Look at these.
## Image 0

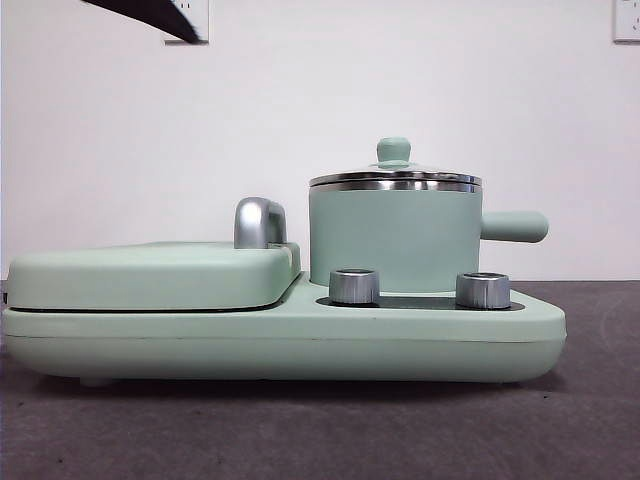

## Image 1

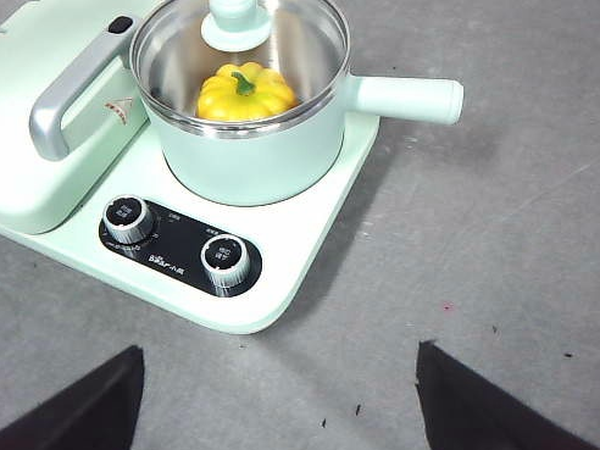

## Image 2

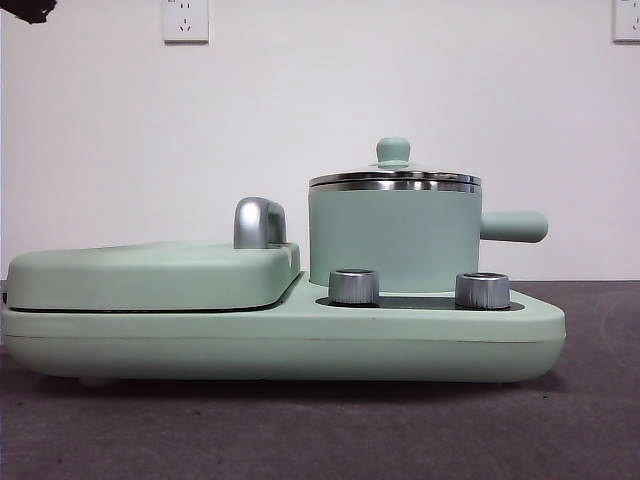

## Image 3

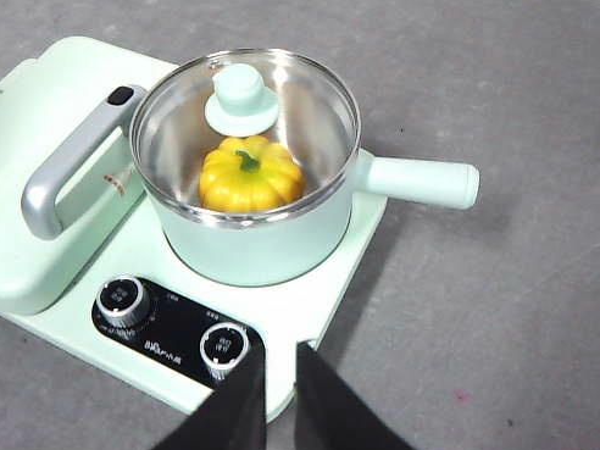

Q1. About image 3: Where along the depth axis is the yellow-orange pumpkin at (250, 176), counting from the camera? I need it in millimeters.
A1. 399

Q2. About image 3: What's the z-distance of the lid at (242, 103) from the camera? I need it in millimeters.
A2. 342

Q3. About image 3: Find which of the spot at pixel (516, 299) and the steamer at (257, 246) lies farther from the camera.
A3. spot at pixel (516, 299)

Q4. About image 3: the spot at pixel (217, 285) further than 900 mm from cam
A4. No

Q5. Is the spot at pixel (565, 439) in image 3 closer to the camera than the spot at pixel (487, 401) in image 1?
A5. No

